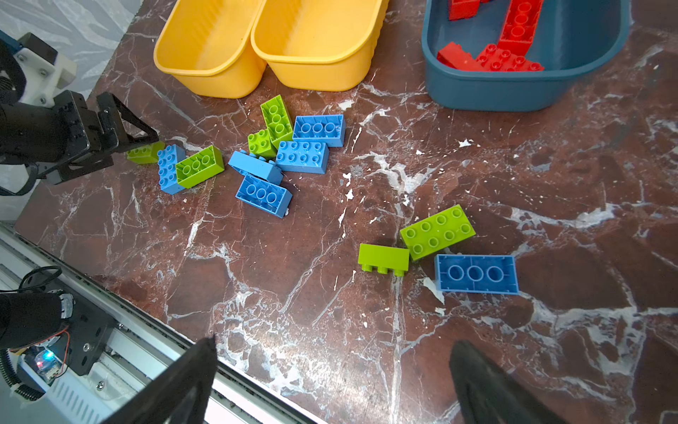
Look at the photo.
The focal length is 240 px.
Operator: Robot gripper question: is the green brick at pixel x=387, y=258 within 32 centimeters of the fingertips in a straight line? Yes or no?
Robot: yes
Operator: Horizontally in the image, which side of the blue lego at pixel x=464, y=272 is the gripper on?
Robot: left
Operator: If the gripper moves 20 centimeters straight forward, do its fingertips overshoot the position level with the blue lego at pixel x=464, y=272? Yes or no?
Robot: yes
Operator: The gripper won't move. Which way, right or left in this image, does the lime green lego at pixel x=443, y=228 have to travel to get in line with it?
Robot: left
